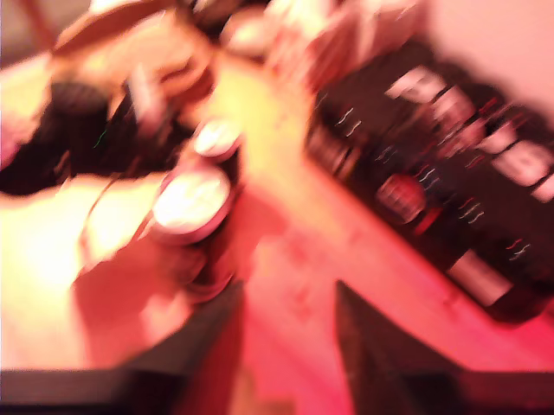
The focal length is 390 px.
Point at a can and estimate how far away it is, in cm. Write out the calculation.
Position in the image: (216, 140)
Endpoints: (211, 163), (240, 130)
Size in the image = sqrt((240 - 211)^2 + (163 - 130)^2) = 44 px
True size: about 6.0 cm
Distance = focal length * true size / size in the image = 390 * 6.0 / 44 = 53.2 cm
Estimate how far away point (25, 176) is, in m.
0.396
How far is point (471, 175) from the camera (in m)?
0.490
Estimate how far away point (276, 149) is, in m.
0.657
